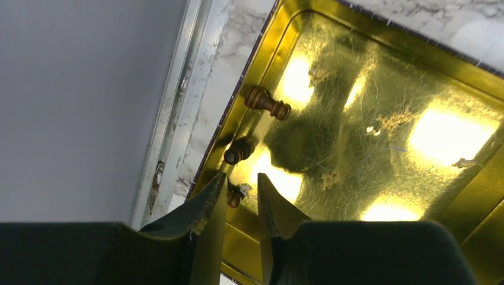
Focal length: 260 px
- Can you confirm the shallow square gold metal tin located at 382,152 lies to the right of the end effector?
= yes
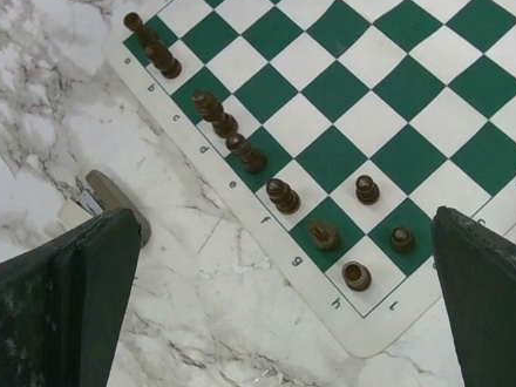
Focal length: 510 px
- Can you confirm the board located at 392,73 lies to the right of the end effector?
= yes
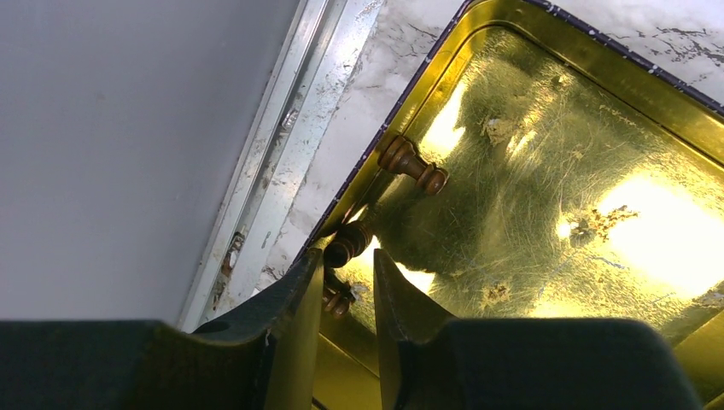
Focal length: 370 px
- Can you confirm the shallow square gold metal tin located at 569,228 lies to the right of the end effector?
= yes
